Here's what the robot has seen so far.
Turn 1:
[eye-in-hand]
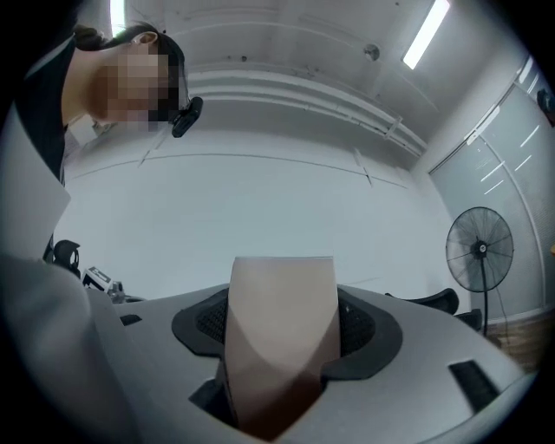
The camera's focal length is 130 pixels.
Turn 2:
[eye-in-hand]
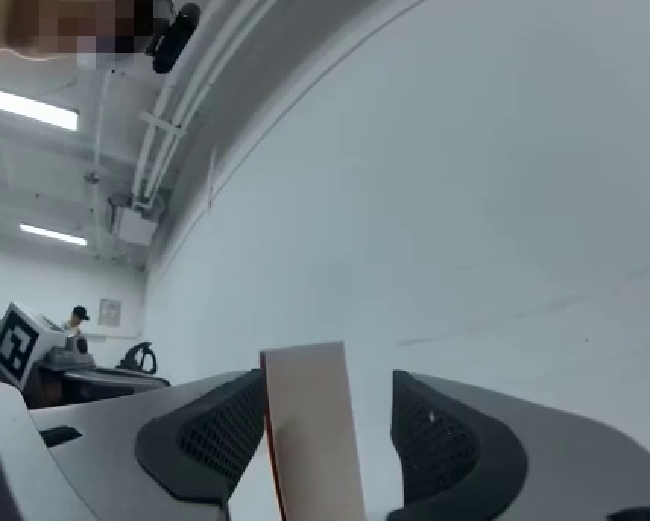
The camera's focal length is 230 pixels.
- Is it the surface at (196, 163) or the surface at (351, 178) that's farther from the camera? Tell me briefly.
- The surface at (196, 163) is the farther one.
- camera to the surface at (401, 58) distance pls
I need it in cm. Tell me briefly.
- I'd say 58.2 cm.
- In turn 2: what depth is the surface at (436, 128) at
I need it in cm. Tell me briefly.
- Depth: 47.3 cm.
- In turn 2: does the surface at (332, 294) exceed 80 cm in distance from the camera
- No
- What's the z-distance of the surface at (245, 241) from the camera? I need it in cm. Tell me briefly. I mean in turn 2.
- 102.7 cm, roughly.
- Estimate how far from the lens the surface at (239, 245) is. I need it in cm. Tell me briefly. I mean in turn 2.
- It's 106.8 cm away.
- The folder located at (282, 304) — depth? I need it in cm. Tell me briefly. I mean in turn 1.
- Roughly 8.0 cm from the viewpoint.
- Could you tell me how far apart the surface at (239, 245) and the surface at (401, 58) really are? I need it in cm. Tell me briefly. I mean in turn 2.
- It's about 100.5 cm.
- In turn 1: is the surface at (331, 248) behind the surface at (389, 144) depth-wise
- No
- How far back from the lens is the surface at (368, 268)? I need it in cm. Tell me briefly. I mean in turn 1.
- Roughly 87.6 cm from the viewpoint.
